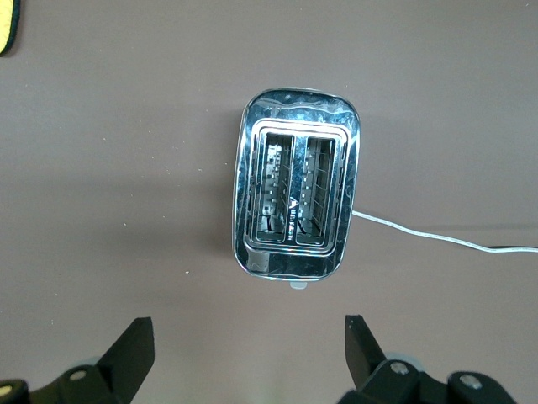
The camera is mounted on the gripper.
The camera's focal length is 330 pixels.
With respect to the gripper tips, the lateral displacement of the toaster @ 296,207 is 45 millimeters to the right.
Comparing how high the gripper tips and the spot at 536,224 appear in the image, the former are lower.
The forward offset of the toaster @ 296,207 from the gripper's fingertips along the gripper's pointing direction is 259 millimeters.
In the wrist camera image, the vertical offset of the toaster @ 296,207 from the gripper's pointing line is 25 millimeters up.
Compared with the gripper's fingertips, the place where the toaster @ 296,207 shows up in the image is higher.
